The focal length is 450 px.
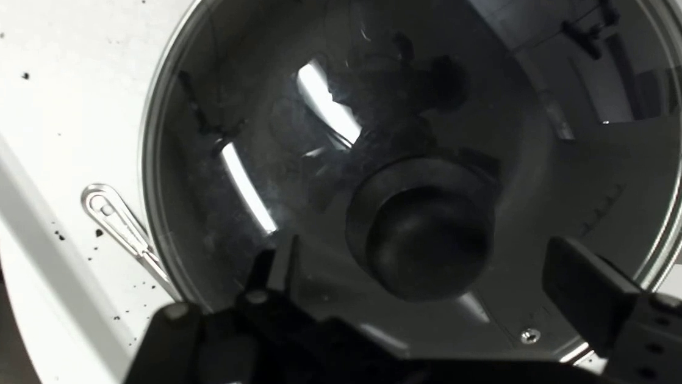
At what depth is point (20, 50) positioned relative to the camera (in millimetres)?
319

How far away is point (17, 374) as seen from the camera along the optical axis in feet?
4.95

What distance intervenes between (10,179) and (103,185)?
0.225ft

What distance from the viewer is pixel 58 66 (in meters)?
0.32

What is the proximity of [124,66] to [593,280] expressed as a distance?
1.048 ft

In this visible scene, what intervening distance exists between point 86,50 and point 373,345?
1.059 feet

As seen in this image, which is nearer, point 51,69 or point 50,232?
point 51,69

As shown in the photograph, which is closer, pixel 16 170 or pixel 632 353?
pixel 632 353

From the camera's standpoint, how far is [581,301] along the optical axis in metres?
0.14

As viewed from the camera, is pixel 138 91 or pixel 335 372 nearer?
pixel 335 372

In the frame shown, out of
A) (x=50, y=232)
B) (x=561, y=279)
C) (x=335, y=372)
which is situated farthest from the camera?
(x=50, y=232)

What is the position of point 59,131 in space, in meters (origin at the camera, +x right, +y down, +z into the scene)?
(-0.214, -0.046, 0.339)

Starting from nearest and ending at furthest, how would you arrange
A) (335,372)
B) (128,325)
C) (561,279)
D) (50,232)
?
(335,372) < (561,279) < (50,232) < (128,325)

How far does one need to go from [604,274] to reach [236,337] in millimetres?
105

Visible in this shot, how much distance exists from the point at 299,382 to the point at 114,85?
0.997ft

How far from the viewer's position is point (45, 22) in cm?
31.2

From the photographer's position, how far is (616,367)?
0.09m

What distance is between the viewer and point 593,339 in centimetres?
13.3

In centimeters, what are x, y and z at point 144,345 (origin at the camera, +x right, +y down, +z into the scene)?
(-4.2, 3.3, 9.5)

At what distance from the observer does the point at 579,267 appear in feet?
0.46

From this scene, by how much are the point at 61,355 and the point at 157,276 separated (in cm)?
13.6

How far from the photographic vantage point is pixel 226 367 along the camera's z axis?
0.11 m

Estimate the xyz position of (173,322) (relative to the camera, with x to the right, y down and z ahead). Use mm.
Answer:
(-38, 30, 101)
